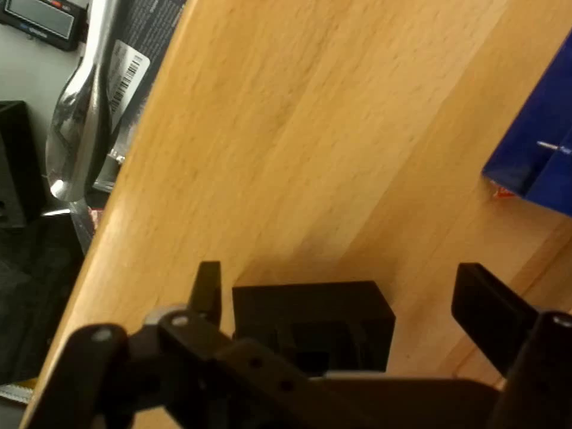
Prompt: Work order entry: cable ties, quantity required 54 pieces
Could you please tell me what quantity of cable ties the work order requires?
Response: The work order requires 54 pieces.

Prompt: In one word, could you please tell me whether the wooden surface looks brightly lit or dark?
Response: Bright

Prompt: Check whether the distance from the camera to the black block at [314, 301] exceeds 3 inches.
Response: Yep.

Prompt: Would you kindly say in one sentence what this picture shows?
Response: It shows a robot gripper over a wooden surface with a black block-like object between its fingers, a blue box to the right and assorted items to the left.

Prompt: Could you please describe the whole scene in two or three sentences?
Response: A light wooden surface fills most of the view, with a black block-shaped object resting between the dark gripper fingers at the bottom. Part of a dark blue box shows at the right edge. Beyond the wood on the left are a shiny metal utensil, a package with a barcode and some black items.

